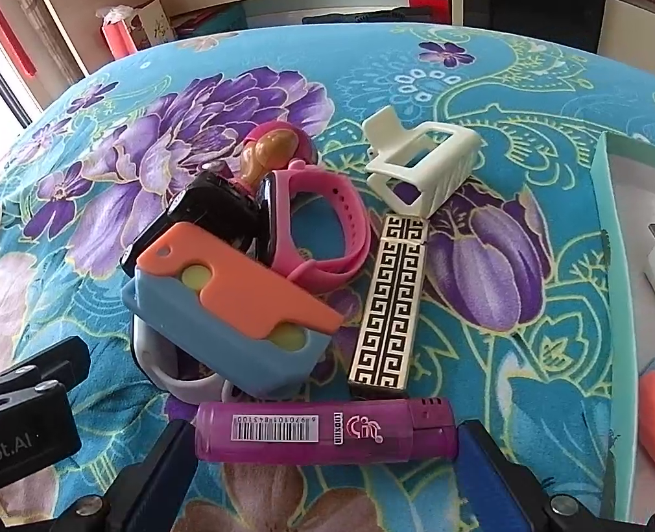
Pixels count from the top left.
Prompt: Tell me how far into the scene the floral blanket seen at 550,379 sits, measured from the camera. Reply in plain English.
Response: Looking through the camera, the floral blanket seen at 550,379 is about 5.1 inches away.

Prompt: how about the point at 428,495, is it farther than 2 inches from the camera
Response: Yep.

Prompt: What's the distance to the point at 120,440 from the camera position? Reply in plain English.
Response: In this image, the depth of the point at 120,440 is roughly 5.3 inches.

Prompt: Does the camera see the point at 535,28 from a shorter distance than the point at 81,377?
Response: Nope.

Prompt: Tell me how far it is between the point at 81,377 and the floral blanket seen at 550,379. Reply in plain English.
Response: From the point at 81,377 to the floral blanket seen at 550,379 it is 7.3 inches.

